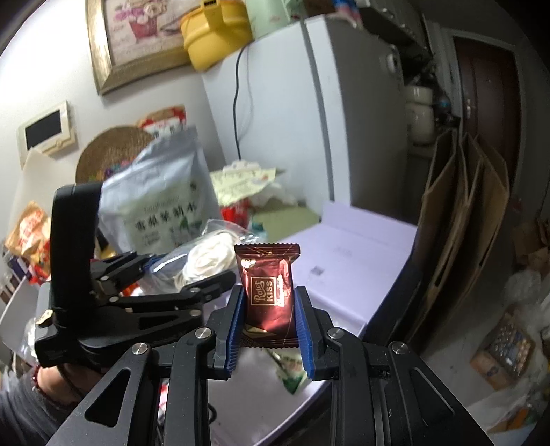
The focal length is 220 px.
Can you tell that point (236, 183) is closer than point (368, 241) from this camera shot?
No

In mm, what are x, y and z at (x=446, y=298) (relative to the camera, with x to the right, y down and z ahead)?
(545, 229, 490)

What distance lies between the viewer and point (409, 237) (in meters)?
0.36

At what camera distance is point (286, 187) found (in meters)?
0.58

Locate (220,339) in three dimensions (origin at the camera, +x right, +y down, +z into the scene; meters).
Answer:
(-0.021, 0.044, 0.071)

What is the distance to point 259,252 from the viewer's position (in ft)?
0.42

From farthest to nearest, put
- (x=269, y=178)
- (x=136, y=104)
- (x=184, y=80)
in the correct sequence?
(x=184, y=80)
(x=136, y=104)
(x=269, y=178)

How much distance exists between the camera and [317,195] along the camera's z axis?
50.4cm

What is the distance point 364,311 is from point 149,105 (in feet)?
2.65

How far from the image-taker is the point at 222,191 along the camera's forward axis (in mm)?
461

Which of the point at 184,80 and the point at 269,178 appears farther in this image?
the point at 184,80

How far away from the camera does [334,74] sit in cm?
30.2

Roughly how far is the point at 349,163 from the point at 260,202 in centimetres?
22.0

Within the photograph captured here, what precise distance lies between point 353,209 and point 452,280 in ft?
1.42

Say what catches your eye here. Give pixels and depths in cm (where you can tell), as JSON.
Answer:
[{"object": "small green-and-white packet", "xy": [291, 373], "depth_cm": 21.5}, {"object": "tall white refrigerator", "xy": [274, 112], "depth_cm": 46.1}, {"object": "round yellow plastic pot", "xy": [213, 35]}, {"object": "black cable", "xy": [234, 110]}, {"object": "dark brown door", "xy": [484, 98]}, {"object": "round woven straw fan", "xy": [110, 154], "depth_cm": 41.9}]

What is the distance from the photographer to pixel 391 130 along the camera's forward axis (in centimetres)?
51.1

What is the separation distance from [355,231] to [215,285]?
35.8 cm

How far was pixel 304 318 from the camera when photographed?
0.09 metres
